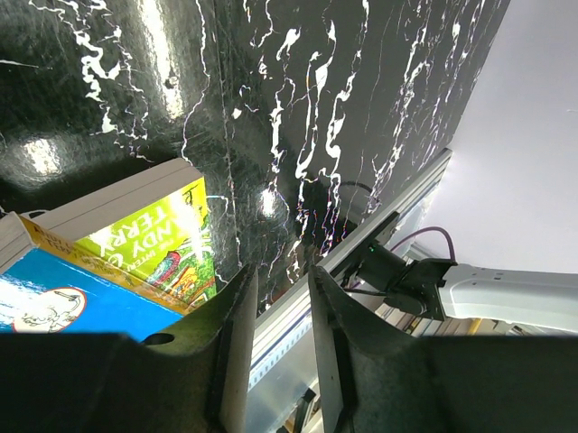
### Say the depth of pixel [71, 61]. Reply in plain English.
From the lens, pixel [71, 61] is about 13.1 centimeters away.

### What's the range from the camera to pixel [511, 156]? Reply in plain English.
The camera's distance to pixel [511, 156] comes out to 62.4 centimeters.

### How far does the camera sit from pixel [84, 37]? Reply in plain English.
The distance from the camera to pixel [84, 37] is 13.0 centimeters.

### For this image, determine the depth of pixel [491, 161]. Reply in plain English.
The z-distance from the camera to pixel [491, 161] is 65.6 centimeters.

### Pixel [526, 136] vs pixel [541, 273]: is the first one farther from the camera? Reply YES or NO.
YES

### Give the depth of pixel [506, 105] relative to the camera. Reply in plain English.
Pixel [506, 105] is at a depth of 58.1 centimeters.

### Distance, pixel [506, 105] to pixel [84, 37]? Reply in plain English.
Going straight from pixel [506, 105] to pixel [84, 37] covers 64.0 centimeters.

